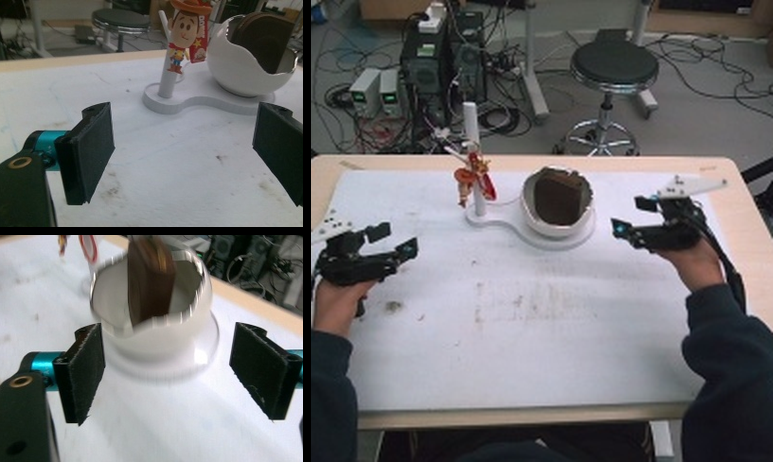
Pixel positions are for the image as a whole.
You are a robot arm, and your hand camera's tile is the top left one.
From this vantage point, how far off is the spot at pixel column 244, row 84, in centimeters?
28.5 centimeters
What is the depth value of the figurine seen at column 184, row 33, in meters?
0.193 meters
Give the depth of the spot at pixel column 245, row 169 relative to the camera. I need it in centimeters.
21.3 centimeters
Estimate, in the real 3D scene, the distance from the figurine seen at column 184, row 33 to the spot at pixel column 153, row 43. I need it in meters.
2.246 meters
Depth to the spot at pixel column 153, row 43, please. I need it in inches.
91.3 inches
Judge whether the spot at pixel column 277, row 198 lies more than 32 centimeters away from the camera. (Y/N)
N
